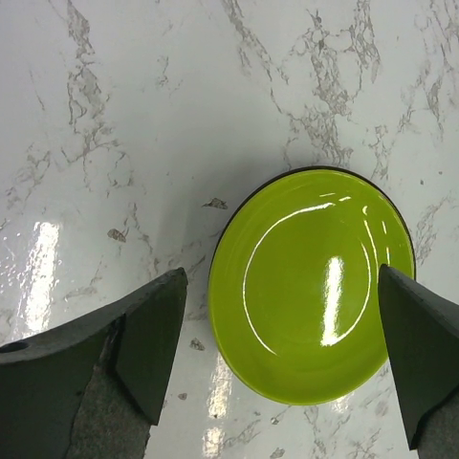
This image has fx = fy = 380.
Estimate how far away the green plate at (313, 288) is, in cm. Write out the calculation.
Real size ≈ 15.2 cm
Edges: (268, 398), (347, 171)
Size in the image = sqrt((347 - 268)^2 + (398 - 171)^2) = 240 px
Distance from the camera = focal length * real size / size in the image = 380 * 15.2 / 240 = 24.1 cm
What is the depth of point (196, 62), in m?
0.234
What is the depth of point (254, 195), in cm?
22.5
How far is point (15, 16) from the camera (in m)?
0.195
